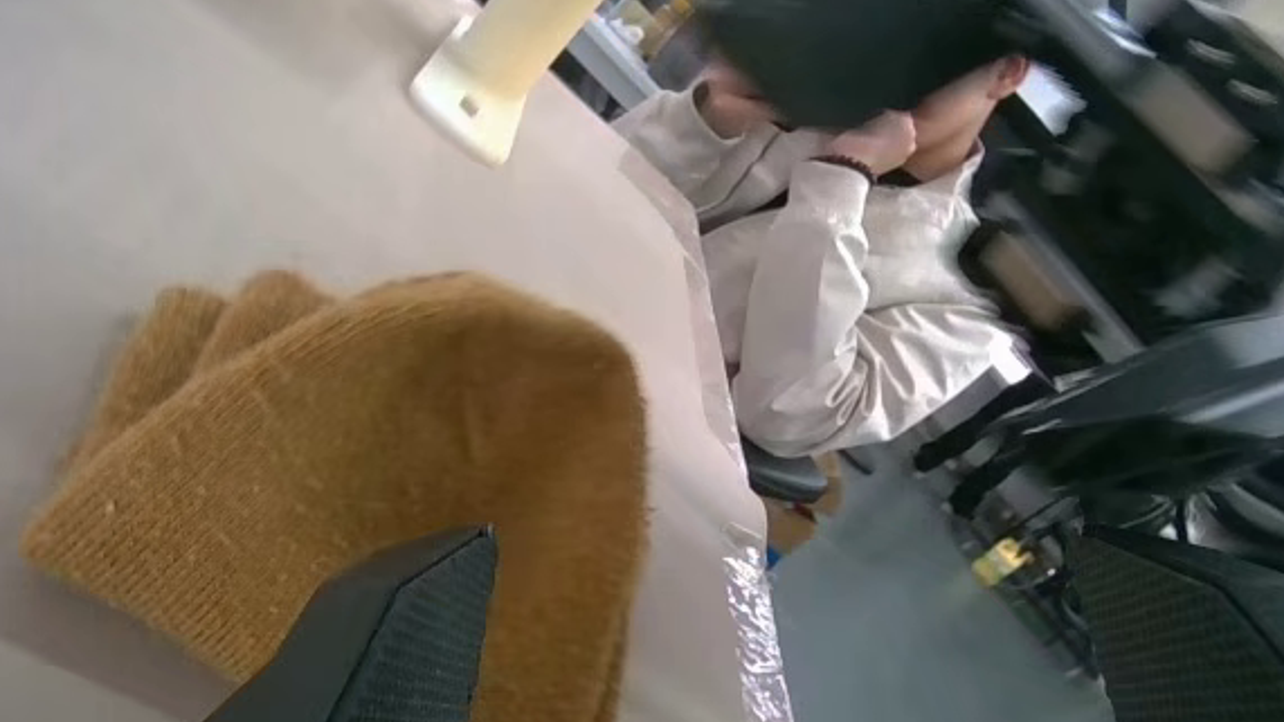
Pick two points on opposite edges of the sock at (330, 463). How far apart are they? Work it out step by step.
Real span ≈ 9.7 cm
Edge pixels: (113, 369), (633, 596)
Span in pixels = sqrt((633 - 113)^2 + (596 - 369)^2) = 567 px
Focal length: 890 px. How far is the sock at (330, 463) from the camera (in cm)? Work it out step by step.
Depth = focal length * real span / span in pixels = 890 * 9.7 / 567 = 15.2 cm
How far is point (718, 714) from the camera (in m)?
0.23
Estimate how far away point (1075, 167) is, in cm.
14.9
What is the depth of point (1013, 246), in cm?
16.4
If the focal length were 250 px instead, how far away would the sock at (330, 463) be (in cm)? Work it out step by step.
Depth = focal length * real span / span in pixels = 250 * 9.7 / 567 = 4.3 cm
